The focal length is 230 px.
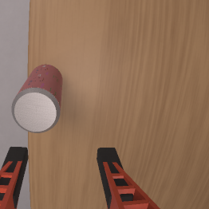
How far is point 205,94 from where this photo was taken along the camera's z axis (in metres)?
0.408

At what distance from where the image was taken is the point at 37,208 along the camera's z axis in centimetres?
45.0

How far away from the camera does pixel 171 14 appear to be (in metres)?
0.345

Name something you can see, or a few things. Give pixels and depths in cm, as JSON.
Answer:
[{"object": "can", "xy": [39, 100], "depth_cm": 22.4}]

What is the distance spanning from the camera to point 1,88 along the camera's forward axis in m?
0.935

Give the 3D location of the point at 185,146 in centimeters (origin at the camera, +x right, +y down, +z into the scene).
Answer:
(16.8, 8.5, 44.4)

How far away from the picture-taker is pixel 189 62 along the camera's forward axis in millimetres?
380

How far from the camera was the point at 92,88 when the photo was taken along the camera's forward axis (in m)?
0.369

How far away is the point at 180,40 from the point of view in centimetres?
36.3

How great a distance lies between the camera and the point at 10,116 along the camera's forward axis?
988mm
